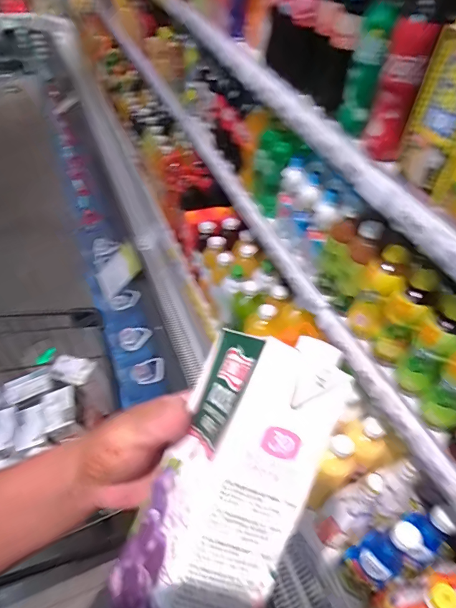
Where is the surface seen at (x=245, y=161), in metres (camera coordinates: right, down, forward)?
(0.045, -0.361, 1.055)

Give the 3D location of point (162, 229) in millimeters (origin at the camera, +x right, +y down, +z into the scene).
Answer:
(-258, -295, 1649)

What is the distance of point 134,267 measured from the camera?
5.017ft

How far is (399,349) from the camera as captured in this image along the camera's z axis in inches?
28.97

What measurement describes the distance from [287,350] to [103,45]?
206.7 centimetres

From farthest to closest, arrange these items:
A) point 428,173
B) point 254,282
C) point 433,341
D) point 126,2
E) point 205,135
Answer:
1. point 126,2
2. point 205,135
3. point 254,282
4. point 433,341
5. point 428,173

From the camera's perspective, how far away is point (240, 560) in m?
0.23

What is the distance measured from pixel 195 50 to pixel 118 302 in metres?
0.85

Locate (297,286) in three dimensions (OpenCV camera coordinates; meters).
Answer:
(0.159, -0.041, 0.953)

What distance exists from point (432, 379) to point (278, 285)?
0.54 m

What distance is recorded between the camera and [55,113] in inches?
91.71

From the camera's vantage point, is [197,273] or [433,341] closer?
[433,341]

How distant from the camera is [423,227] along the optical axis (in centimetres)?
56.9

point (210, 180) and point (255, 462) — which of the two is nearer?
point (255, 462)

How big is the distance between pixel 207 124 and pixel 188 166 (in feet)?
0.59

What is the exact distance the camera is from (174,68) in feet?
4.18

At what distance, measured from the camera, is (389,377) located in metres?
0.76

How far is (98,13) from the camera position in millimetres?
2195

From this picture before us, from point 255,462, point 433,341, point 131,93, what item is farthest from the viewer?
point 131,93

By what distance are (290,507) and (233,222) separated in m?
1.14

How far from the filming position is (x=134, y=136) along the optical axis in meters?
1.70

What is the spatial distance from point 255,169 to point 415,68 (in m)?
0.51

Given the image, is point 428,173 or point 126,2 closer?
point 428,173
